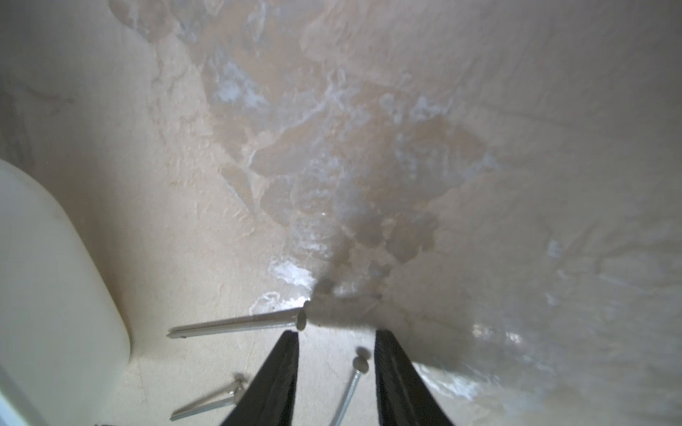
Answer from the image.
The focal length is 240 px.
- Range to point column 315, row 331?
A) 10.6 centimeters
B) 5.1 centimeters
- A) 10.6 centimeters
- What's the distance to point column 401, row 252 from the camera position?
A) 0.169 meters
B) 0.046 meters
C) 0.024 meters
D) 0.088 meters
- D) 0.088 meters
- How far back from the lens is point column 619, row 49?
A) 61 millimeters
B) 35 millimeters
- A) 61 millimeters
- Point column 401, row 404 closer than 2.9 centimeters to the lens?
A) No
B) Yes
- A) No
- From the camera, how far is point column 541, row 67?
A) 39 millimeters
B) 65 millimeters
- B) 65 millimeters
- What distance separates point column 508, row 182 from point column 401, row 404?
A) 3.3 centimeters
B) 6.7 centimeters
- B) 6.7 centimeters
